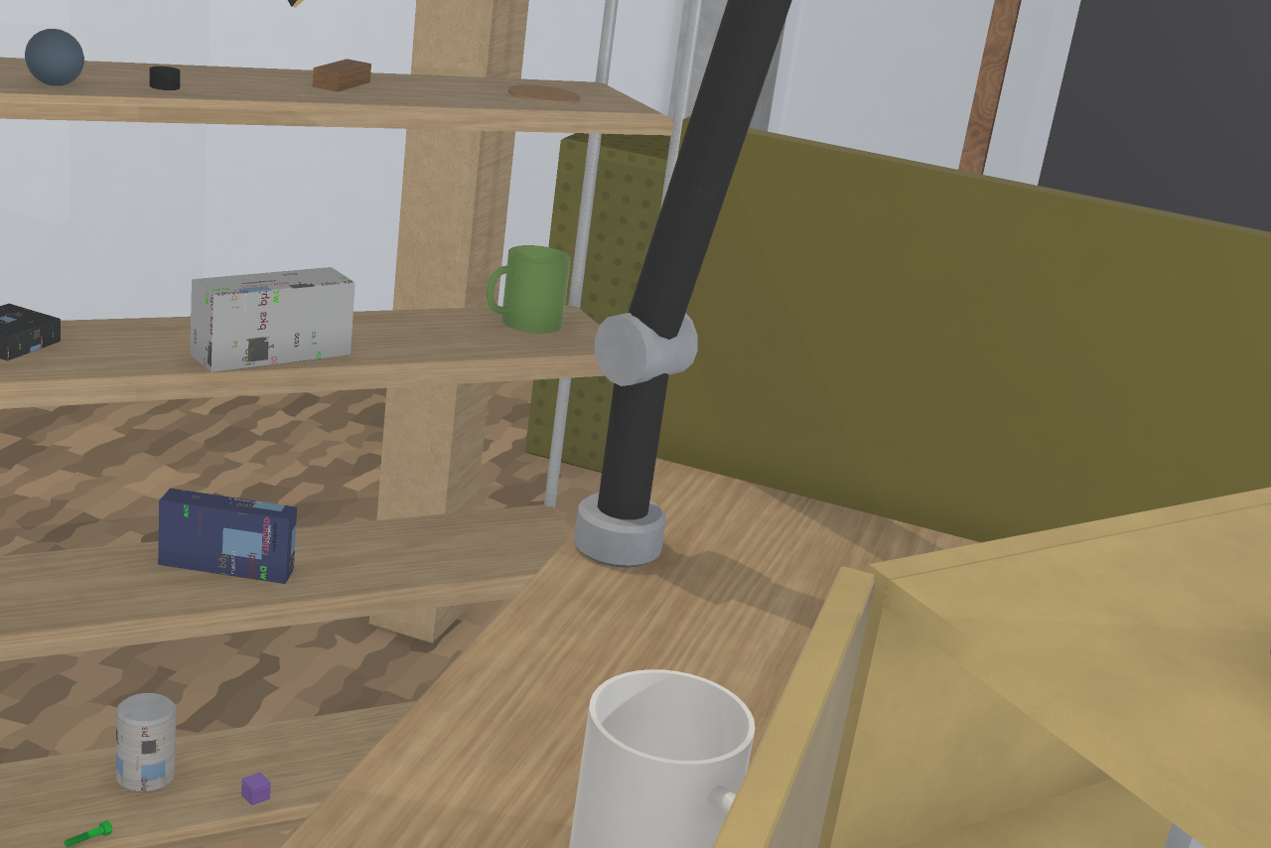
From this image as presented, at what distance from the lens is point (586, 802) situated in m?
0.796

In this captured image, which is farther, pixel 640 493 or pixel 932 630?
pixel 640 493

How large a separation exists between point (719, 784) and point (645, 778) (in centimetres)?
3.8

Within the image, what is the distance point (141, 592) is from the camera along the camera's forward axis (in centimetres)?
190.2

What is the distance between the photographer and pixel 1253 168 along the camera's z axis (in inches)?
98.32

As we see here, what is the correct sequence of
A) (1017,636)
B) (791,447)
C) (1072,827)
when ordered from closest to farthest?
(1017,636), (1072,827), (791,447)

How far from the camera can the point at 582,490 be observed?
10.199ft

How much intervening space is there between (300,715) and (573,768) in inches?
56.23

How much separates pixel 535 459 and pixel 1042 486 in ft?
6.628

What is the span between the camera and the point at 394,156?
11.177 feet

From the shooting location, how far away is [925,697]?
0.626 metres

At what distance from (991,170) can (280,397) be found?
6.600 ft

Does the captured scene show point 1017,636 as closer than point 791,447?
Yes

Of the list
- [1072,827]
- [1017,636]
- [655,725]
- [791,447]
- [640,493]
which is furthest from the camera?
[791,447]

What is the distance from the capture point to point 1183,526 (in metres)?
0.668

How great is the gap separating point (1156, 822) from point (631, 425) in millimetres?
535

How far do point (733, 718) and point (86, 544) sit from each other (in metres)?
2.073

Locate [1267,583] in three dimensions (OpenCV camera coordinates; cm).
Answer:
(25.4, 6.4, 62.6)

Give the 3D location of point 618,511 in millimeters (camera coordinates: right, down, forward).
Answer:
(-13, 66, 1171)

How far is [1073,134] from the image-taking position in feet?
8.434

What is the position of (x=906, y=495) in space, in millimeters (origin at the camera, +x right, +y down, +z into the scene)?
(228, 61, 1311)

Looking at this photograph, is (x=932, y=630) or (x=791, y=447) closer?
(x=932, y=630)

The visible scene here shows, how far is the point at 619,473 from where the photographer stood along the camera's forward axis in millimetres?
1160
